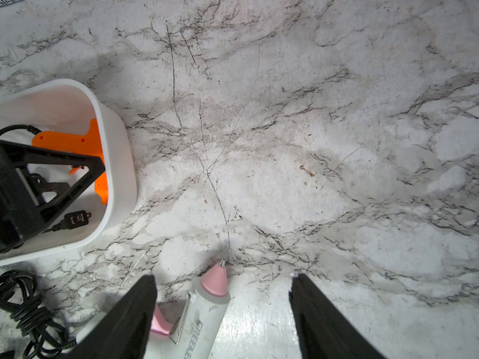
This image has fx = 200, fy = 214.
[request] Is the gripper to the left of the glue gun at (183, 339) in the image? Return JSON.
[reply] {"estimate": false}
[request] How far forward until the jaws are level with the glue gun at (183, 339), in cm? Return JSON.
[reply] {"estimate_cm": 4.9}
